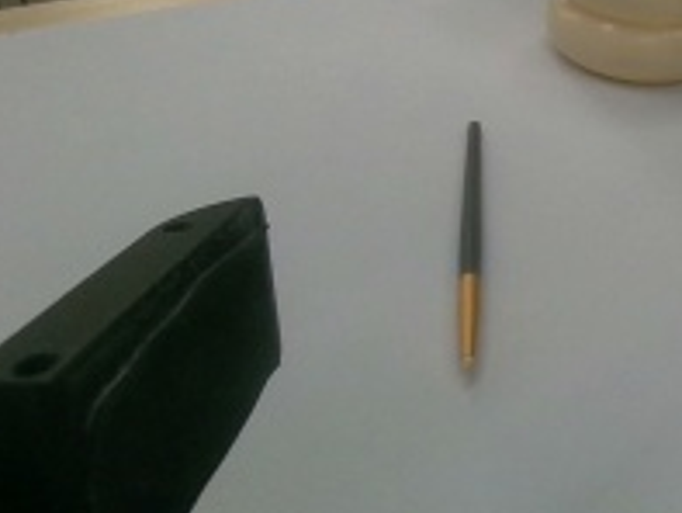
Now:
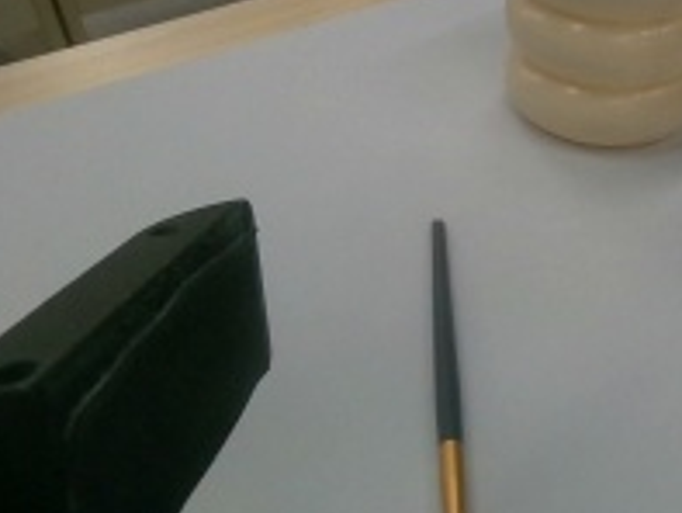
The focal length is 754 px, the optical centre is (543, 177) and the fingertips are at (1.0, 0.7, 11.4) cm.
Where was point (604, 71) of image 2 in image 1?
[637, 7]
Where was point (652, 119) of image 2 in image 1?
[680, 58]
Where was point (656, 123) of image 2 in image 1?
out of view
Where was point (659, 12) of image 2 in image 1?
out of view
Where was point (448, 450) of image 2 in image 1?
[467, 282]
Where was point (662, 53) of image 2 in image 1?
out of view
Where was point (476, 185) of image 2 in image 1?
[513, 109]
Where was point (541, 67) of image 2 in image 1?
[581, 5]
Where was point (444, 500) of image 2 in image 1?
[460, 314]
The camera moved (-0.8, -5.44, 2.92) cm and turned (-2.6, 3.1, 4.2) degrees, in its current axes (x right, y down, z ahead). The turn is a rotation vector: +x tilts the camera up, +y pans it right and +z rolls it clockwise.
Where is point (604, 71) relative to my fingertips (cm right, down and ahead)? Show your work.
Same point in image 1: (637, 7)
Lens distortion: small
Corrected for the turn = (637, 7) rotated by (2.6, -3.1, -4.2) degrees = (583, -33)
Disparity in y = -33 - 71 = -104 px
Pixels from centre = -33 - 177 = -210 px
Depth = (focal length * move down - pixels from centre * move ahead) / disparity = (754 * (-5.44) - (-210) * 2.92) / (-104) = (-4101.76 - (-613.2)) / (-104) = -3488.56 / (-104) = 33.5 cm
Right of the camera = (x - centre x) * depth / focal length = (604 - 543) * 33.5 / 754 = 2.7 cm
Down from the camera = (y - centre y) * depth / focal length = (71 - 177) * 33.5 / 754 = -4.7 cm
Offset = (right, down, depth) - fingertips = (2.7, -4.7, 33.5) - (1.0, 0.7, 11.4) = (1.7, -5.4, 22.1) cm
If I closed now, would that point be between the fingertips? no
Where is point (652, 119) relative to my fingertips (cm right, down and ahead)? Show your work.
Same point in image 1: (680, 58)
Lens distortion: small
Corrected for the turn = (680, 58) rotated by (2.6, -3.1, -4.2) degrees = (629, 16)
Disparity in y = 16 - 119 = -103 px
Pixels from centre = 16 - 177 = -161 px
Depth = (focal length * move down - pixels from centre * move ahead) / disparity = (754 * (-5.44) - (-161) * 2.92) / (-103) = (-4101.76 - (-470.12)) / (-103) = -3631.64 / (-103) = 35.3 cm
Right of the camera = (x - centre x) * depth / focal length = (652 - 543) * 35.3 / 754 = 5.1 cm
Down from the camera = (y - centre y) * depth / focal length = (119 - 177) * 35.3 / 754 = -2.7 cm
Offset = (right, down, depth) - fingertips = (5.1, -2.7, 35.3) - (1.0, 0.7, 11.4) = (4.1, -3.4, 23.9) cm
If I closed now, would that point be between the fingertips? no
